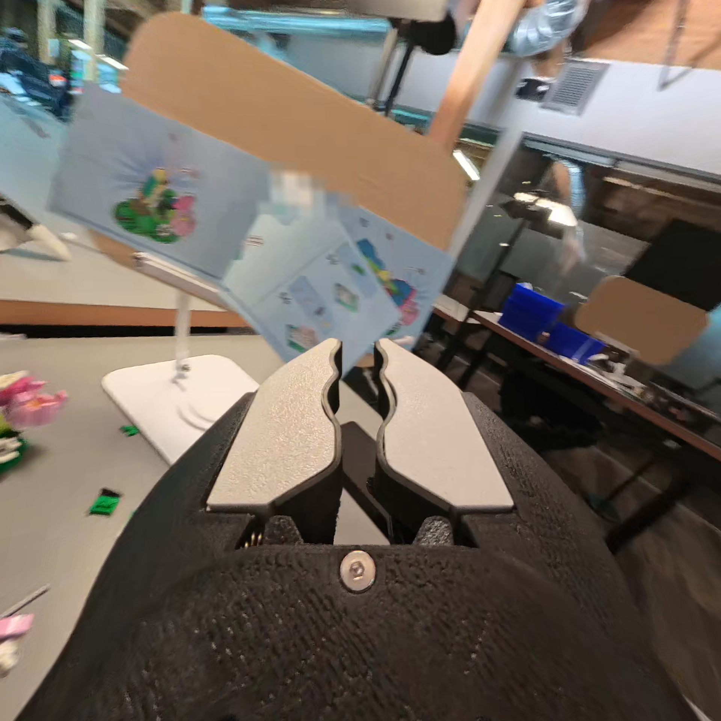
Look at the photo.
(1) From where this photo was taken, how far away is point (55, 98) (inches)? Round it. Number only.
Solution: 108
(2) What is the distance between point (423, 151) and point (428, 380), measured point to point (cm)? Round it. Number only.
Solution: 29
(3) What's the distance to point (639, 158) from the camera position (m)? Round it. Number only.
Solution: 2.66
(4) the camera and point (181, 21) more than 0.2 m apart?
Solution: Yes.
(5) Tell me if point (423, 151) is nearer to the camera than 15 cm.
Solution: No.
